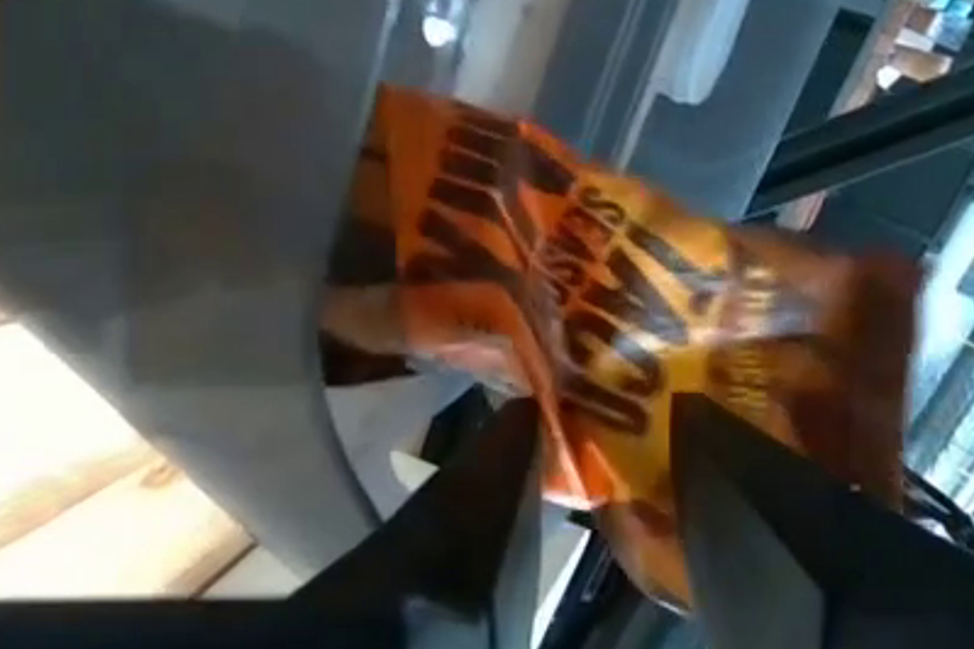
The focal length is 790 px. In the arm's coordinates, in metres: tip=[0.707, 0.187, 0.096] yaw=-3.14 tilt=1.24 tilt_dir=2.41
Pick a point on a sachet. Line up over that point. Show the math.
Sachet: at (635, 374)
Spot straight below the gripper: (131, 221)
Error right in the image ≈ 0.004 m
Error up in the image ≈ 0.010 m (measured in the arm's xy plane; from this camera angle, the point appears below the landing spot)
Image right, in the arm's axes = (cos(yaw), sin(yaw)) = (cos(-3.14), sin(-3.14)) = (-1.000, -0.002)
Image up, in the arm's axes = (-sin(yaw), cos(yaw)) = (0.002, -1.000)
Move = error right × image right + error up × image up = 0.004 × (-1.000, -0.002) + 0.010 × (0.002, -1.000) = (-0.004, -0.010) m
Goal = tip + move = (0.707, 0.187) + (-0.004, -0.010) = (0.703, 0.177) m
Distance to move = √((-0.004)² + (-0.010)²) = 0.011 m
Already lined up (within 0.02 m)? 0.011 < 0.02, so yes
